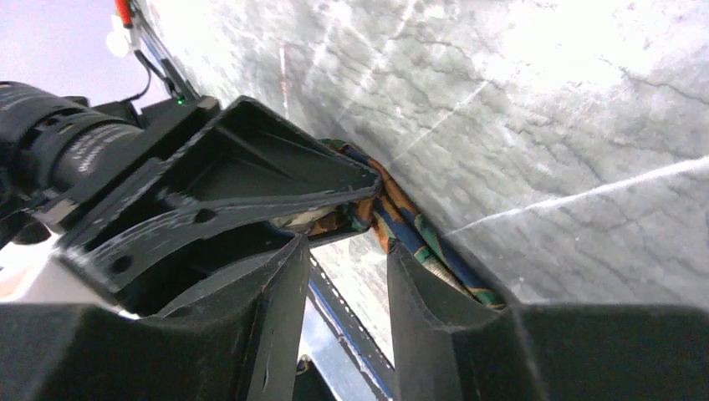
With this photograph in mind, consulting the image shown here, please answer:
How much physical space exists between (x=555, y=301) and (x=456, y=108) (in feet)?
0.24

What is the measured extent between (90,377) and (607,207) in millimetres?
109

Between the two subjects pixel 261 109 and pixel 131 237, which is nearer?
pixel 131 237

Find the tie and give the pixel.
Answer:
[410, 224]

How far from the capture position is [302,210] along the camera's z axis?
15.9 centimetres

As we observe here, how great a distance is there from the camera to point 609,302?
106mm

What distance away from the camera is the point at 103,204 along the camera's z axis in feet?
0.45

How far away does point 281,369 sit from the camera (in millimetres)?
94

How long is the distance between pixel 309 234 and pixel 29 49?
0.72m

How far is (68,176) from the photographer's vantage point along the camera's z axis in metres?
0.16

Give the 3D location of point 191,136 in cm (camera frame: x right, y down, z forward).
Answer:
(-8.1, -3.0, 17.2)

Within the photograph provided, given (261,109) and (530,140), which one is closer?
(530,140)

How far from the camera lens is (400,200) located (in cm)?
17.0

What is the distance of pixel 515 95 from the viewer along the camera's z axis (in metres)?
0.10

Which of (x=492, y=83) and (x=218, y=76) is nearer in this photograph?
(x=492, y=83)

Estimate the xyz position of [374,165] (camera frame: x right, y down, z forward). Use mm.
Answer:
(7, -16, 176)

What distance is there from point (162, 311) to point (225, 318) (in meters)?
0.12

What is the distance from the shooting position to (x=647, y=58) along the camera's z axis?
7.2 cm
